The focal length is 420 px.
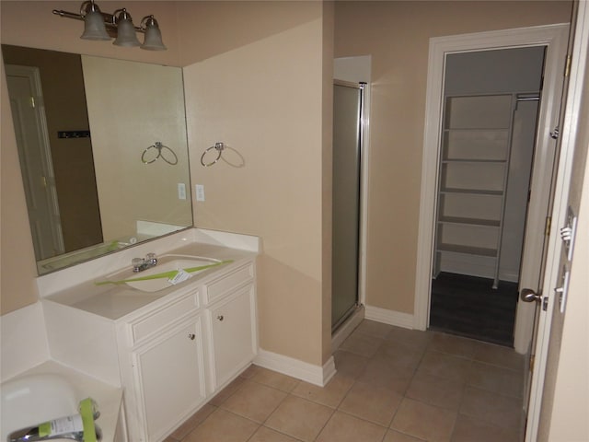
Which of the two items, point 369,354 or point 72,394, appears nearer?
point 72,394

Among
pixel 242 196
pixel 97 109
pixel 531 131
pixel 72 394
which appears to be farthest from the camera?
pixel 531 131

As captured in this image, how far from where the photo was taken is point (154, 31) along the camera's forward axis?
2100 mm

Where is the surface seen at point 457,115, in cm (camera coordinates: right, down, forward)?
(166, -107, 427)

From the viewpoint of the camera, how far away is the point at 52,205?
2.02 metres

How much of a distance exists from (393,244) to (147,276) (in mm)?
1873

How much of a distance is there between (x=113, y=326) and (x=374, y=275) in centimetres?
218

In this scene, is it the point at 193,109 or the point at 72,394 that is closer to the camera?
the point at 72,394

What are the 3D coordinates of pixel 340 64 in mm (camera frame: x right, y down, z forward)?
(358, -1202, 3229)

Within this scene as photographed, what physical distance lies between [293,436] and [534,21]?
277cm

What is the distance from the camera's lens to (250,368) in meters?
2.81

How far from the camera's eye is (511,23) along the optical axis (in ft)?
8.48

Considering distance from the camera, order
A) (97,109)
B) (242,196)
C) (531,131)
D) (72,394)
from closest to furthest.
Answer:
(72,394), (97,109), (242,196), (531,131)

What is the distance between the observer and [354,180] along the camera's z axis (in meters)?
3.19

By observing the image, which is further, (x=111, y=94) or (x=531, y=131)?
(x=531, y=131)

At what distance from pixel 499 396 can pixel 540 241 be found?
1035 millimetres

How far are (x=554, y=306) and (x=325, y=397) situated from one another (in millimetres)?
1502

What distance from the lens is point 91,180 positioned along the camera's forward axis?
222cm

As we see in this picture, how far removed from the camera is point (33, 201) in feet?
6.29

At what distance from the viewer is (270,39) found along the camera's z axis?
2.34m

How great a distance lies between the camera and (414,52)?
292 centimetres

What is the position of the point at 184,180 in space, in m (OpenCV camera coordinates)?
(-0.73, -0.27, 2.79)

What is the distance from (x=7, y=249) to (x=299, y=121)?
1537mm
